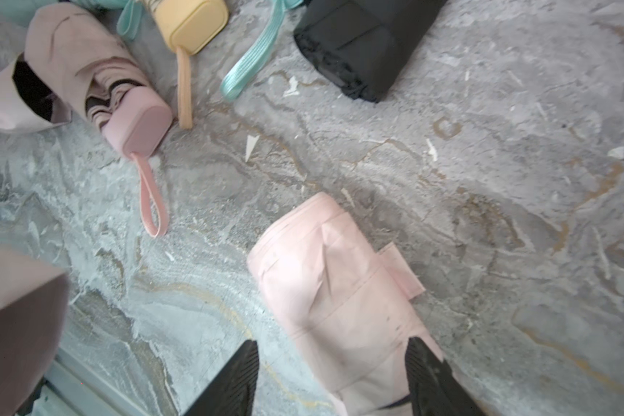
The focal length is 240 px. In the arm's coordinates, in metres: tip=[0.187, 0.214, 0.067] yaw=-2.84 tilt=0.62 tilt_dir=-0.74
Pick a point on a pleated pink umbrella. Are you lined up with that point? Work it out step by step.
Pleated pink umbrella: pixel (339, 287)
Going straight down, the gripper lands at: (350, 334)
Gap right in the picture ≈ -0.005 m
Gap up in the picture ≈ 0.020 m
Picture right, in the arm's axes = (cos(yaw), sin(yaw)) = (cos(-2.84), sin(-2.84)) = (-0.955, -0.297)
Picture up, in the arm's axes = (-sin(yaw), cos(yaw)) = (0.297, -0.955)
Move = gap right × picture right + gap up × picture up = -0.005 × (-0.955, -0.297) + 0.020 × (0.297, -0.955) = (0.011, -0.018) m
Goal = tip + move = (0.187, 0.214) + (0.011, -0.018) = (0.198, 0.196) m
Distance to move = √(0.011² + (-0.018)²) = 0.021 m
Lined up (within 0.02 m)? 0.021 ≥ 0.02, so no
